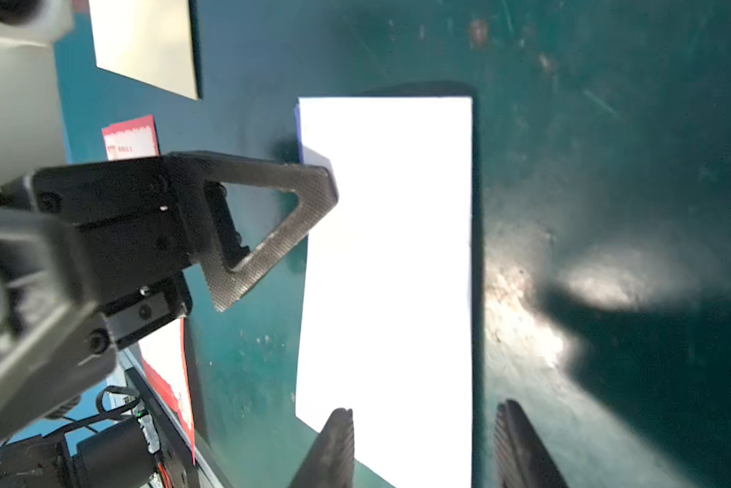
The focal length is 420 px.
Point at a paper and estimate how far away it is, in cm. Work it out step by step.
Position in the image: (387, 301)
Endpoints: (383, 98), (383, 478)
Apparent size = 478 - 98 = 380 px
Actual size ≈ 13.6 cm
Distance from the camera = focal length * actual size / apparent size = 420 * 13.6 / 380 = 15.0 cm
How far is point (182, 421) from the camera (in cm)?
35.2
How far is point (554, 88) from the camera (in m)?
0.093
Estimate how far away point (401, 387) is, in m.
0.149
